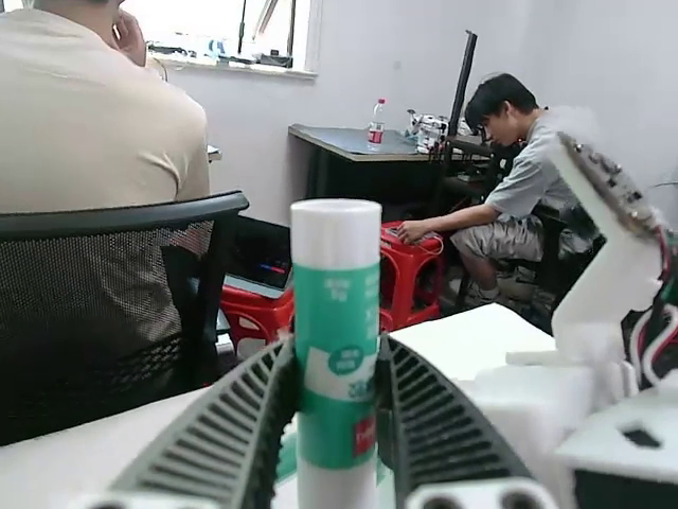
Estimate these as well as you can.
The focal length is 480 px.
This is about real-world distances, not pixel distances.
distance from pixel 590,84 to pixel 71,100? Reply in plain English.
Pixel 71,100 lies at a distance from pixel 590,84 of about 281.6 centimeters.
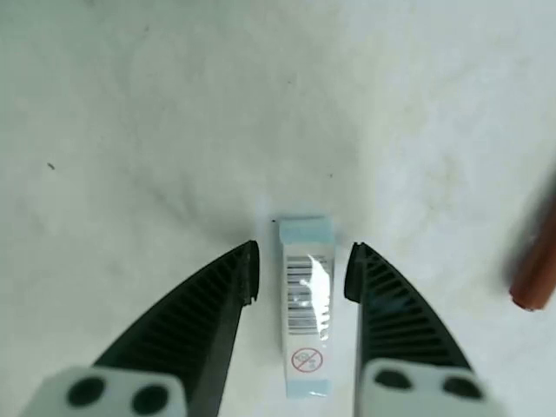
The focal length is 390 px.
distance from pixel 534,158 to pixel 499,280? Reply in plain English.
Pixel 499,280 lies at a distance from pixel 534,158 of about 5.1 centimeters.
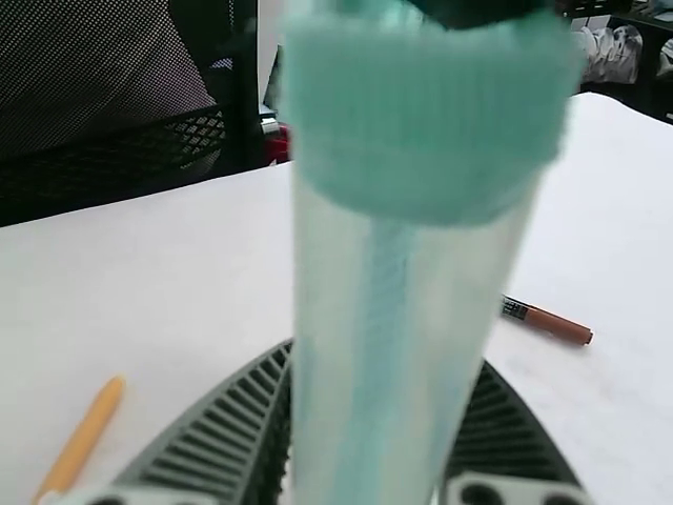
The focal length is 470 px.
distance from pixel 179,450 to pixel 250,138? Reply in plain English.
Pixel 250,138 lies at a distance from pixel 179,450 of about 77.3 centimeters.
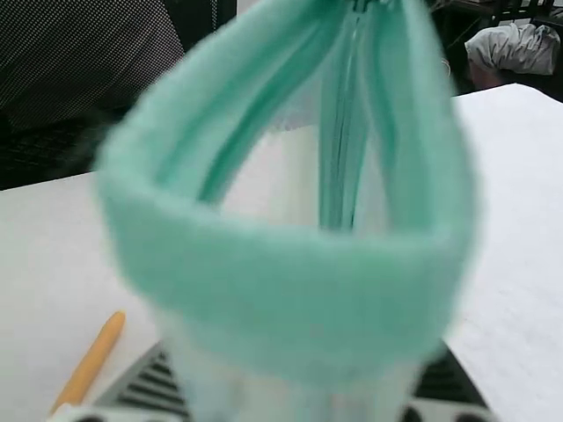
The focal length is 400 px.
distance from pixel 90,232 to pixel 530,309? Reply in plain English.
Pixel 530,309 lies at a distance from pixel 90,232 of about 36.6 centimeters.
